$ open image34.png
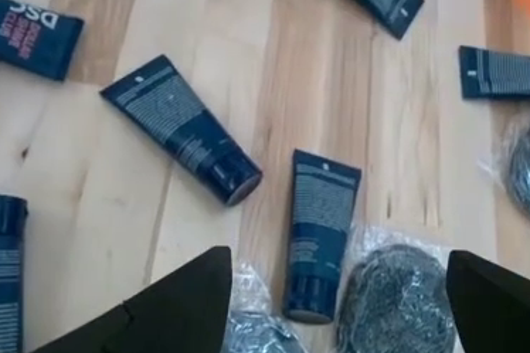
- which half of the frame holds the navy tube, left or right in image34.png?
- Left
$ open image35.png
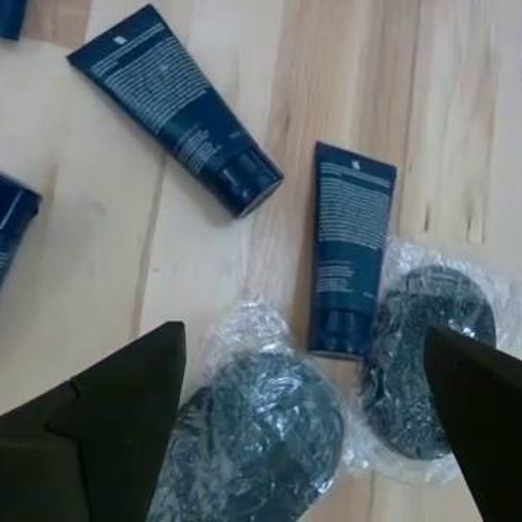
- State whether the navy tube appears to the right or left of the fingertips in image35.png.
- Right
